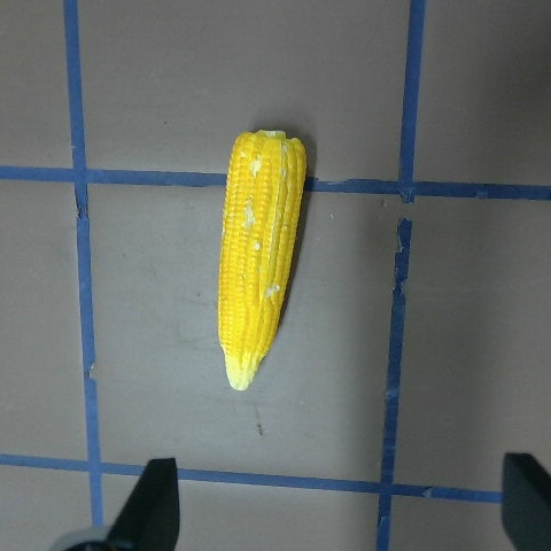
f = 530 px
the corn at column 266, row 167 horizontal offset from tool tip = Left by 31 mm
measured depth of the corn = 333 mm
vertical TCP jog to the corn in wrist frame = Up by 106 mm
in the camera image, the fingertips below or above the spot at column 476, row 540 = Above
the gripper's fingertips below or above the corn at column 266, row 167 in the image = Below
